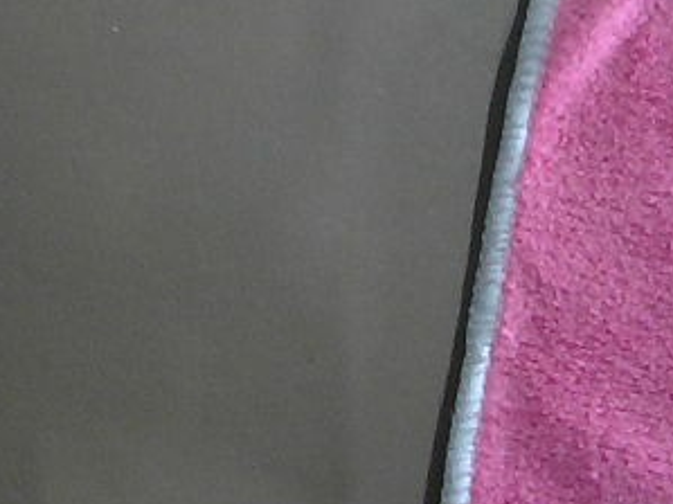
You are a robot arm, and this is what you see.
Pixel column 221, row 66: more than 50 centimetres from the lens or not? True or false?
False
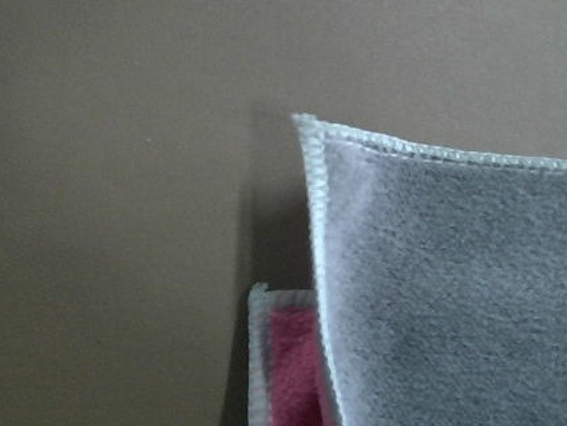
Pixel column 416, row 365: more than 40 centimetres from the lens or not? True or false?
False
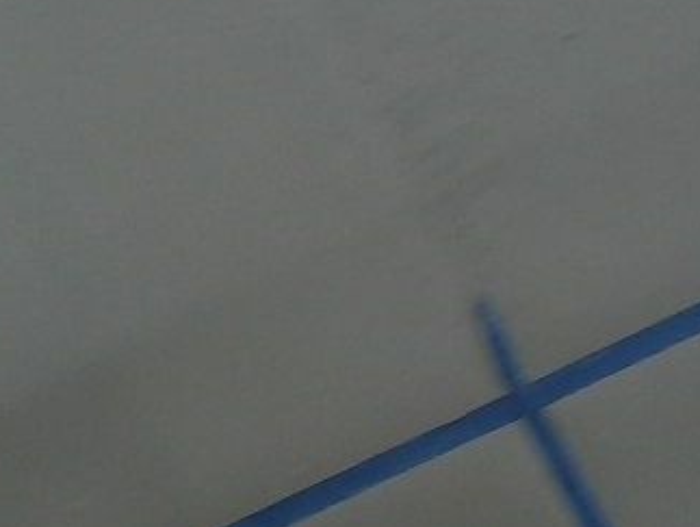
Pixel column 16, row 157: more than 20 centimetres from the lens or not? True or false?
True
